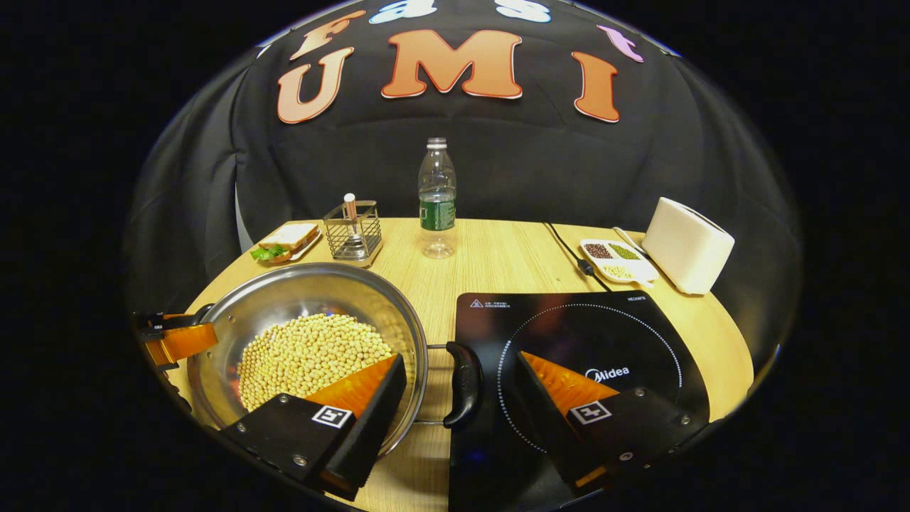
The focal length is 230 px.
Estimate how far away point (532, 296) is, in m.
0.261
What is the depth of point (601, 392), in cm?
7.5
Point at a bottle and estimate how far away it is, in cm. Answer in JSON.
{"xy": [437, 169], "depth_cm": 32.9}
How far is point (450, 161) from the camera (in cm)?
33.4
